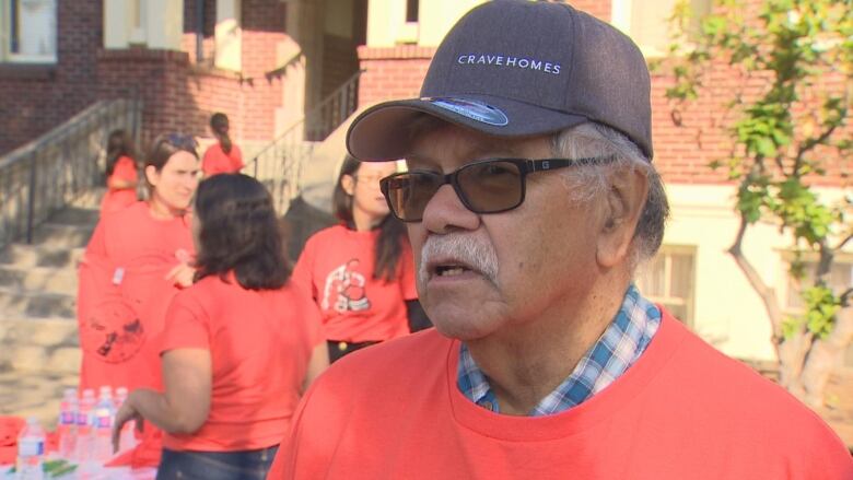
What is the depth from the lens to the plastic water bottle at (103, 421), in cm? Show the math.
Opposite edges: (106, 386), (100, 464)
Physical size parallel to the image plane ≈ 33.7 cm
Size in pixels = √((106 − 100)² + (464 − 386)²) = 78 px
Focal length ≈ 1030 px
Distance = focal length × physical size ÷ size in pixels = 1030 × 33.7 ÷ 78 = 445.0 cm
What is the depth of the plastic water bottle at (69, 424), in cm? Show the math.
Opposite edges: (71, 388), (65, 458)
Physical size parallel to the image plane ≈ 30.8 cm
Size in pixels = √((71 − 65)² + (458 − 388)²) = 70 px
Distance = focal length × physical size ÷ size in pixels = 1030 × 30.8 ÷ 70 = 453.2 cm
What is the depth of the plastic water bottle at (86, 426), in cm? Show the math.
Opposite edges: (88, 389), (81, 464)
Physical size parallel to the image plane ≈ 32.6 cm
Size in pixels = √((88 − 81)² + (464 − 389)²) = 75 px
Distance = focal length × physical size ÷ size in pixels = 1030 × 32.6 ÷ 75 = 447.7 cm
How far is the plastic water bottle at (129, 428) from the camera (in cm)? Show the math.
Opposite edges: (124, 387), (126, 450)
Physical size parallel to the image plane ≈ 28.5 cm
Size in pixels = √((126 − 124)² + (450 − 387)²) = 63 px
Distance = focal length × physical size ÷ size in pixels = 1030 × 28.5 ÷ 63 = 466.0 cm
